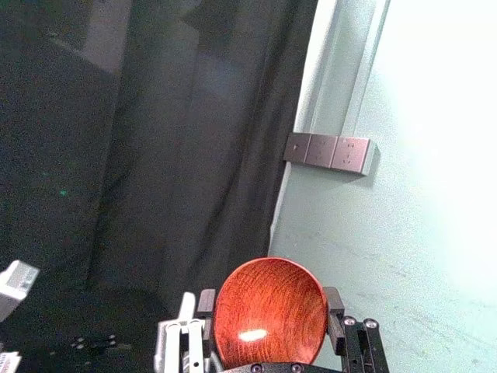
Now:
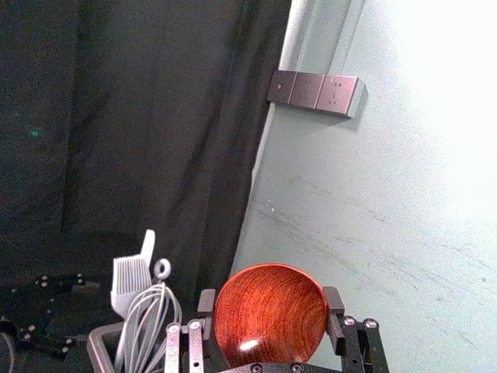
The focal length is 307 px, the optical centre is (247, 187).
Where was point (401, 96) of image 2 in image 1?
[411, 156]
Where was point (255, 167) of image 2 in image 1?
[274, 223]
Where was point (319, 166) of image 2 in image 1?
[337, 222]
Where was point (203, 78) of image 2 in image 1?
[224, 142]
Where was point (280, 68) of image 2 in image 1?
[295, 131]
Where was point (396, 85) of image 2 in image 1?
[406, 146]
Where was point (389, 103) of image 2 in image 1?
[401, 162]
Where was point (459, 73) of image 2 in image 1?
[465, 135]
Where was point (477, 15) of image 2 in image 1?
[474, 85]
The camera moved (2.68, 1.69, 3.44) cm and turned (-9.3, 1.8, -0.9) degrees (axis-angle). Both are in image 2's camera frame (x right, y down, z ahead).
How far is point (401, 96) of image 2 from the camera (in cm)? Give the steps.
Match in image 1: (411, 156)
Lens distortion: small
Corrected for the turn = (411, 156) rotated by (9.3, -1.8, 0.9) degrees = (404, 108)
Parallax in y = 108 - 96 = 12 px
Pixels from centre = 108 - 187 = -79 px
Depth = (focal length × move down - pixels from centre × move ahead) / parallax = (307 × 1.69 - (-79) × 3.44) / 12 = (518.83 - (-271.76)) / 12 = 790.59 / 12 = 65.9 cm
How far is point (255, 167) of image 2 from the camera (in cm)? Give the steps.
Match in image 1: (274, 223)
Lens distortion: small
Corrected for the turn = (274, 223) rotated by (9.3, -1.8, 0.9) degrees = (264, 173)
Parallax in x = 264 - 255 = 9 px, too small to triangulate
Estimated depth ≈ 93.1 cm
